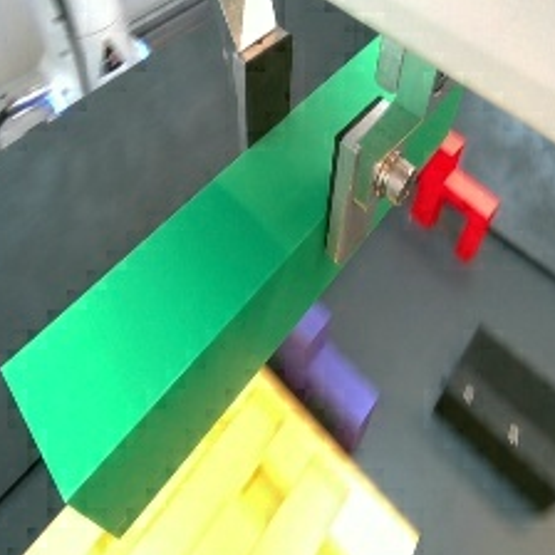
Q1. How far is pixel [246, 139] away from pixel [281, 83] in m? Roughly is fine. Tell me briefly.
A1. Pixel [246, 139] and pixel [281, 83] are 0.02 m apart.

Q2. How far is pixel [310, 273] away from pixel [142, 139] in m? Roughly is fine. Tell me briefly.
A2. Pixel [310, 273] and pixel [142, 139] are 0.35 m apart.

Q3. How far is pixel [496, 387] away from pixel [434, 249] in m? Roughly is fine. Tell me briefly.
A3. Pixel [496, 387] and pixel [434, 249] are 0.16 m apart.

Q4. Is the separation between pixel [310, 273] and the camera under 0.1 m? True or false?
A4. false

